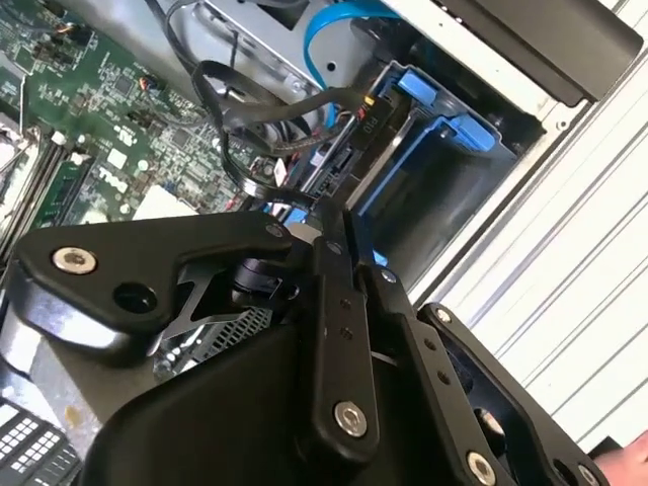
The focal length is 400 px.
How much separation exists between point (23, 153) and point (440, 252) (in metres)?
0.34

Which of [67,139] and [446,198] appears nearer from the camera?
[446,198]

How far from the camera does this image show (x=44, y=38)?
304 mm

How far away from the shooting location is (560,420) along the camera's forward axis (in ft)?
1.23

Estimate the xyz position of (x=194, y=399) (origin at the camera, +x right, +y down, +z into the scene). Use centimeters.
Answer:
(-2.0, 2.5, 6.4)

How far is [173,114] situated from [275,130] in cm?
8.5

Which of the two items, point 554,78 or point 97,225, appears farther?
point 554,78

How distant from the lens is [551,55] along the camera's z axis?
0.486 ft

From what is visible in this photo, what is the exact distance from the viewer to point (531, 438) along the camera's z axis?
0.277 ft

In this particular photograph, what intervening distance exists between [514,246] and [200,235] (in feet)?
1.03

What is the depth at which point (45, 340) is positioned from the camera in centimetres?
6.7

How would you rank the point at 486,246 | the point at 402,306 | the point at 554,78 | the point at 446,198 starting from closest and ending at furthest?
the point at 402,306, the point at 554,78, the point at 446,198, the point at 486,246

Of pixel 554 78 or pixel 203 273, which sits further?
pixel 554 78

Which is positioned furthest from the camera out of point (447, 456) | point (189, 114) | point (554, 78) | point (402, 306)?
point (189, 114)

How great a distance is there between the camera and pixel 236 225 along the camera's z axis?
0.351 ft

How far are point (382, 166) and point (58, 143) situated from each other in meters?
0.26

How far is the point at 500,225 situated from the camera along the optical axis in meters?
0.34

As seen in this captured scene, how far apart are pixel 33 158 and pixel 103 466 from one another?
359 millimetres

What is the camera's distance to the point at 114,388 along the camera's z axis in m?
0.07

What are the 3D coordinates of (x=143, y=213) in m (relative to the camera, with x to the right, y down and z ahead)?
(-0.146, -0.023, 0.326)

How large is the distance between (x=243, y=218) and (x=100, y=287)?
1.90 inches

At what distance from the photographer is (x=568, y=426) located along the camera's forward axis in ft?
1.24

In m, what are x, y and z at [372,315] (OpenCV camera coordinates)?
(0.014, 0.021, 0.111)
